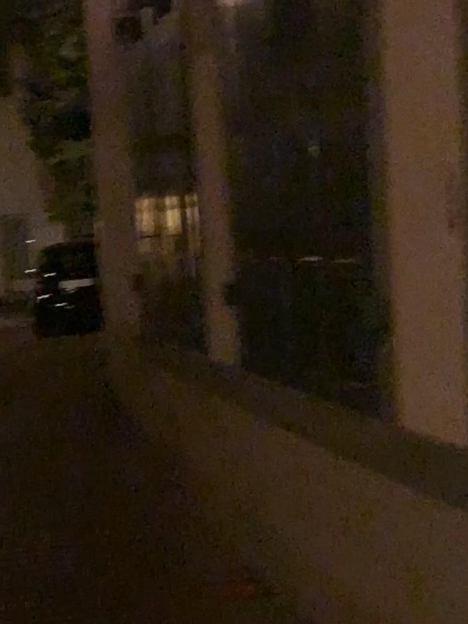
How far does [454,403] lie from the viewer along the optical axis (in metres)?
2.83

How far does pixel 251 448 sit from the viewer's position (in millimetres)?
4375

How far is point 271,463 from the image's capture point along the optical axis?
4227 mm

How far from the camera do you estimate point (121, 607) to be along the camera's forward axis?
4054 millimetres

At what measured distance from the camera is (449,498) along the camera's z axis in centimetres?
280

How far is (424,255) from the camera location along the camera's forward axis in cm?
290

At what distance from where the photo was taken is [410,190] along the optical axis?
2.91 metres
